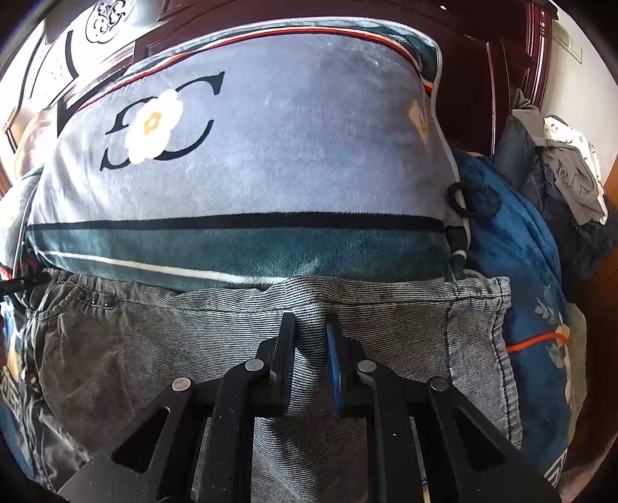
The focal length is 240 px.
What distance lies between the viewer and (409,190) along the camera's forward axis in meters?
0.151

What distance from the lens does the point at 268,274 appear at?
163mm

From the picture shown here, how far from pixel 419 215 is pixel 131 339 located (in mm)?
258

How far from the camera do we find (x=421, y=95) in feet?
0.648

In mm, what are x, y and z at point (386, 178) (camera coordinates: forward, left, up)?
(150, -54, 54)

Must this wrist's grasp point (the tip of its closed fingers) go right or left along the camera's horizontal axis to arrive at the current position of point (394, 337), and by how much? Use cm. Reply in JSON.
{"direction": "right", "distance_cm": 5.0}

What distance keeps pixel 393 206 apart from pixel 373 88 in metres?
0.114

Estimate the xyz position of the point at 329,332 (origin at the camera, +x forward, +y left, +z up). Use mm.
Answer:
(102, -10, -33)

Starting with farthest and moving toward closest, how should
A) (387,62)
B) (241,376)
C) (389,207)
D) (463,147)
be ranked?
(463,147)
(387,62)
(389,207)
(241,376)

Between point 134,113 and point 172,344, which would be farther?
point 134,113

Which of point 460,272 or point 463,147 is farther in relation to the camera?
point 463,147

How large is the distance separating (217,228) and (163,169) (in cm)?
8.7

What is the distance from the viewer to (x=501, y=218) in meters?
0.200

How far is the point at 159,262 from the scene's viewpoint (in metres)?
0.186

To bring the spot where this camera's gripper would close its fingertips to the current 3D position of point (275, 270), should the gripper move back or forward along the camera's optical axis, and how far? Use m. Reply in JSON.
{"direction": "forward", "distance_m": 0.033}

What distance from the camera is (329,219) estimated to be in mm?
150

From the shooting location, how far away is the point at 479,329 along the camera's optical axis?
139mm

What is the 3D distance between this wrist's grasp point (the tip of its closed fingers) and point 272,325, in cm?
2.1

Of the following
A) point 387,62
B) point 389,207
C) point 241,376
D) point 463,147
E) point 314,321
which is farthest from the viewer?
point 463,147

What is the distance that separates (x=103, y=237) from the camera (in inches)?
7.74

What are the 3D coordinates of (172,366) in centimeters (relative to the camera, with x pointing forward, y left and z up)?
(14.8, 10.3, -8.4)

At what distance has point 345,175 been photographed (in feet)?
0.493

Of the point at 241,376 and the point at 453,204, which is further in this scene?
the point at 453,204

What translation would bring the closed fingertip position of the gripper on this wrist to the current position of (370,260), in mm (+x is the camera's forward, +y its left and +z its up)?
(20, -40, 35)

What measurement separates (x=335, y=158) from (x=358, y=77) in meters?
0.093

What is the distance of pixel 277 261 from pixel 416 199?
108mm

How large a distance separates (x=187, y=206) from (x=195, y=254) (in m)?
0.041
